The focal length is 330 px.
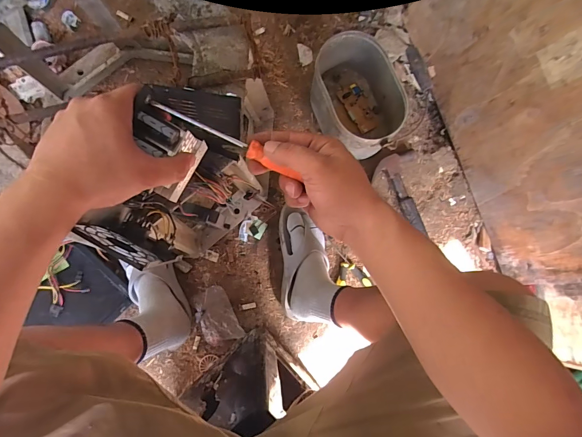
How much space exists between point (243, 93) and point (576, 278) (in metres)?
0.750

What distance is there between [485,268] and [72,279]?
3.098ft

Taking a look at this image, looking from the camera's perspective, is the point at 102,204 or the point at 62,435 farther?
the point at 62,435

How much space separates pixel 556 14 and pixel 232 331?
90.2 cm

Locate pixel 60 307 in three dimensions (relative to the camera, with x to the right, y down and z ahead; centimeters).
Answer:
(-46.6, 18.0, 65.6)

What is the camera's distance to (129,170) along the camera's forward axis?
26.0cm

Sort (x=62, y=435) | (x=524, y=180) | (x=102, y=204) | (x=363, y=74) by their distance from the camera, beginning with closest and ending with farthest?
(x=102, y=204), (x=62, y=435), (x=524, y=180), (x=363, y=74)

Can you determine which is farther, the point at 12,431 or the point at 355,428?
the point at 355,428

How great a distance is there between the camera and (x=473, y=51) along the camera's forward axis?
29.76 inches

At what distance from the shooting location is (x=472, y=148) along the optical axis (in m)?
0.808

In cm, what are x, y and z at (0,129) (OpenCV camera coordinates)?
(-35.8, -10.9, 39.8)

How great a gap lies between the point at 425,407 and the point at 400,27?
87.8 cm

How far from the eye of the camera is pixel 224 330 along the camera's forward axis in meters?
0.750

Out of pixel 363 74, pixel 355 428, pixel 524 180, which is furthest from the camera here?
pixel 363 74

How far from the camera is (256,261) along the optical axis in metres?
0.784

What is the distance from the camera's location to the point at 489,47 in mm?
727

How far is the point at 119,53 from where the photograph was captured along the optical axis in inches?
28.85

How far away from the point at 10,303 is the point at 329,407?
32.8cm

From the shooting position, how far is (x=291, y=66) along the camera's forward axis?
32.25 inches

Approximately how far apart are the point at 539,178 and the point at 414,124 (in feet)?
0.970

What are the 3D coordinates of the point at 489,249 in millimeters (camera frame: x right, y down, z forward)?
(481, 76, 811)

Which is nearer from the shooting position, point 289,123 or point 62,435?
point 62,435

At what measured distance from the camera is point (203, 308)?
75.1 centimetres
